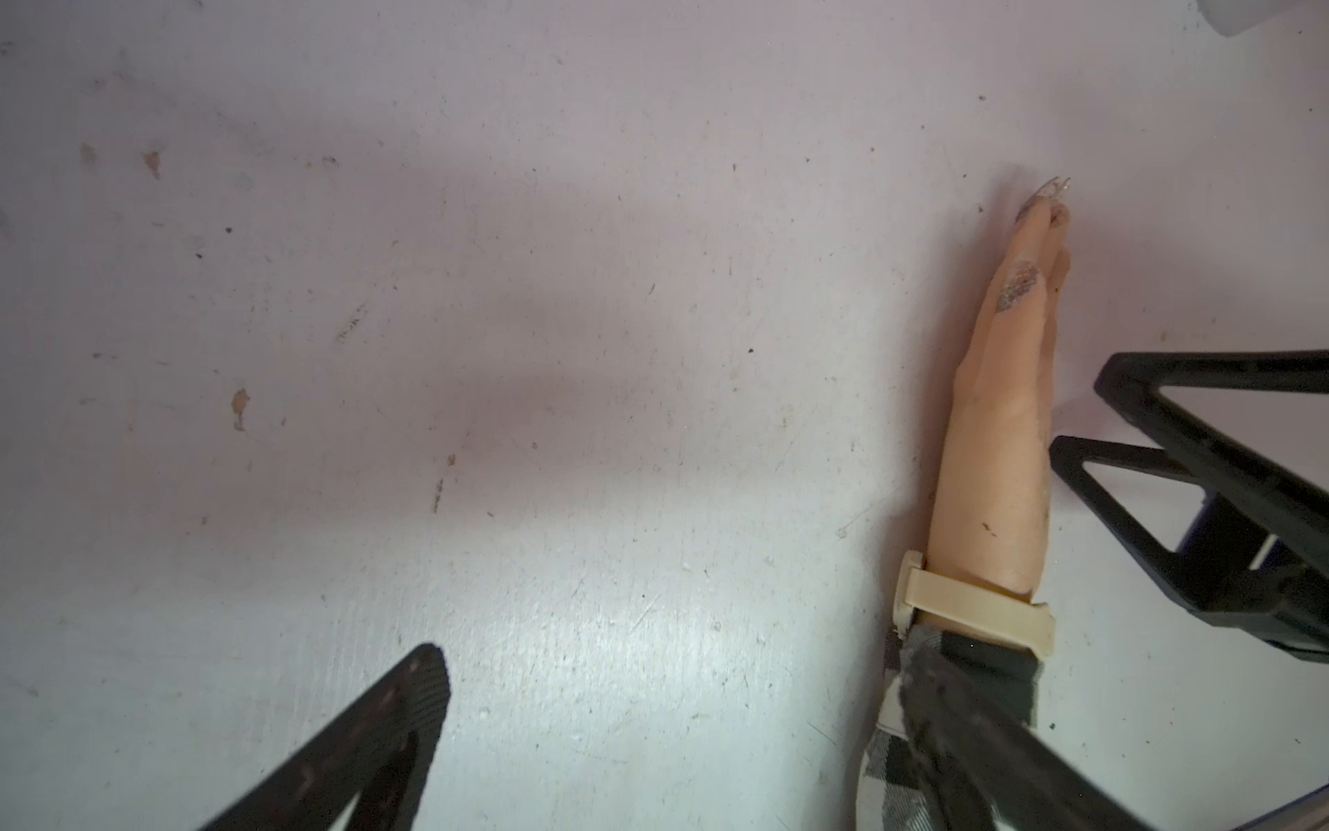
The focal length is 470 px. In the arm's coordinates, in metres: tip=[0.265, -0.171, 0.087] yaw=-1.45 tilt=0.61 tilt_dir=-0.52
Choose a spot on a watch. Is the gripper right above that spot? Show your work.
Watch: pixel (971, 609)
Going straight down, the gripper lands at: (583, 565)
Gap right in the image ≈ 0.140 m
Gap up in the image ≈ -0.020 m
Image right, in the arm's axes = (cos(yaw), sin(yaw)) = (cos(-1.45), sin(-1.45)) = (0.121, -0.993)
Image up, in the arm's axes = (-sin(yaw), cos(yaw)) = (0.993, 0.121)
Move = gap right · image right + gap up · image up = 0.140 · (0.121, -0.993) + (-0.020) · (0.993, 0.121) = (-0.003, -0.141) m
Target = tip + move = (0.265, -0.171) + (-0.003, -0.141) = (0.262, -0.312) m
Length of the move = √((-0.003)² + (-0.141)²) = 0.141 m
Lined up (within 0.02 m)? 0.141 ≥ 0.02, so no
